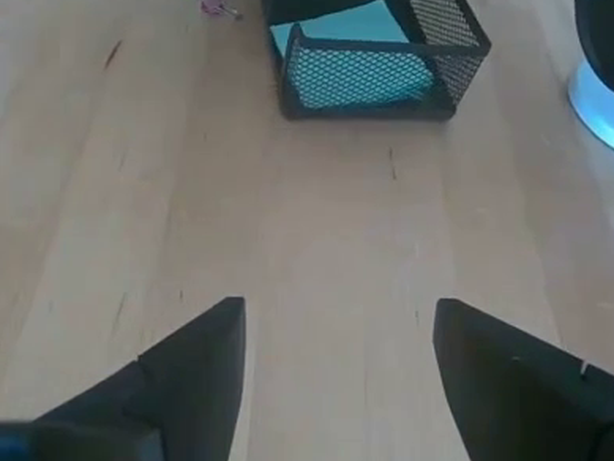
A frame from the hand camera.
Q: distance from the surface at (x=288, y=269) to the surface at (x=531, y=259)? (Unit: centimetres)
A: 12.6 centimetres
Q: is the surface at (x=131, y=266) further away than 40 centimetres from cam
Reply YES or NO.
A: NO
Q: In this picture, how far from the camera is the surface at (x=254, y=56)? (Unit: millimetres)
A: 316 millimetres
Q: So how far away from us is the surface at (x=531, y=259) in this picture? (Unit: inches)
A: 10.4 inches
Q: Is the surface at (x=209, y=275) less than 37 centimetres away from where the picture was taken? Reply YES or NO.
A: YES
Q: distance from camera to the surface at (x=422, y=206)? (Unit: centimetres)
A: 27.2 centimetres
